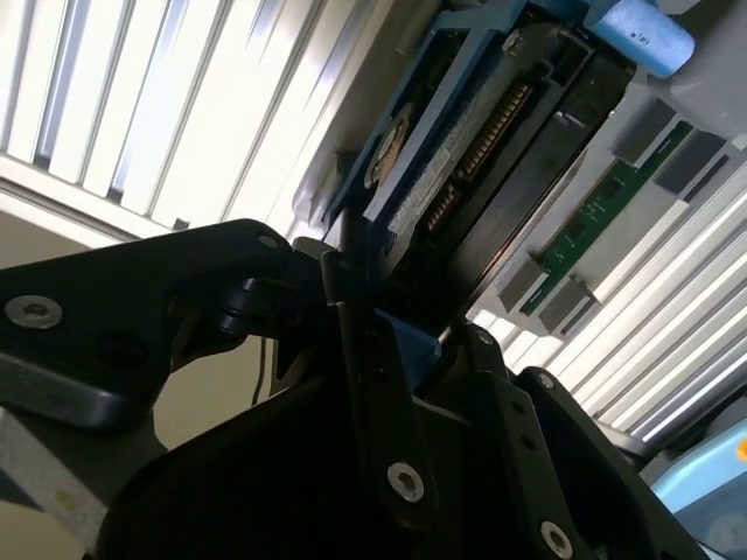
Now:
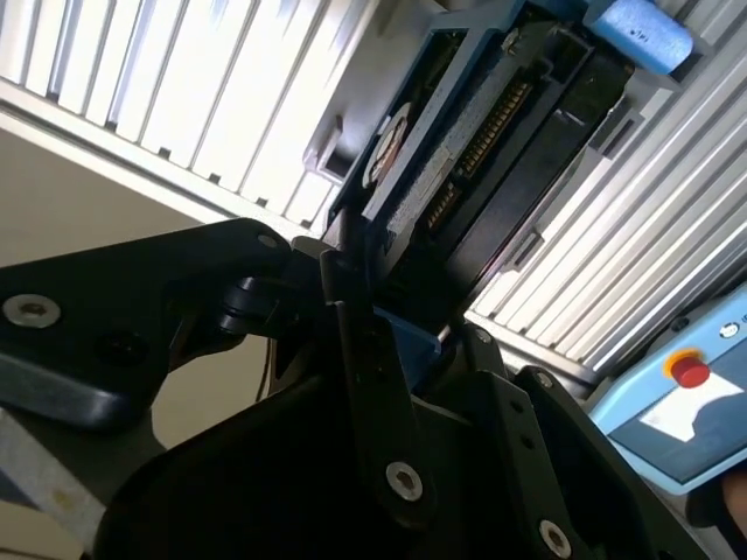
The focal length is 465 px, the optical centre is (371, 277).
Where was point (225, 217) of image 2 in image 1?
hidden
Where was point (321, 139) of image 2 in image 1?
[317, 179]
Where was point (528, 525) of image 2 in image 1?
on the gripper
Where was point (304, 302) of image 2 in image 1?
on the gripper
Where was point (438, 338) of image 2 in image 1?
moved
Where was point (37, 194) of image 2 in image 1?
out of view
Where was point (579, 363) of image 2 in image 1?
[626, 434]
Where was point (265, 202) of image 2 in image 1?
hidden
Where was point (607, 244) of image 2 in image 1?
[672, 301]
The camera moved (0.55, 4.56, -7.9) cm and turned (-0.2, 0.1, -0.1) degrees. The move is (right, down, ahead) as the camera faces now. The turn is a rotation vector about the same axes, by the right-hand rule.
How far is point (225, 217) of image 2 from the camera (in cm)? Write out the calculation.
Match in image 1: hidden, so can't triangulate
Depth ~ 38.2 cm
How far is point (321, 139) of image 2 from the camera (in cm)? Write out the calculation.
Match in image 1: (317, 179)
Lens distortion: small
With the camera's turn undone = (317, 179) rotated by (0.2, -0.1, 0.1) degrees = (316, 177)
Parallax in y = 177 - 139 = 38 px
Pixels from centre = 177 - 277 = -100 px
Depth = (focal length * move down - pixels from centre * move ahead) / parallax = (465 * 4.56 - (-100) * (-7.9)) / 38 = (2120.4 - 790) / 38 = 1330.4 / 38 = 35.0 cm
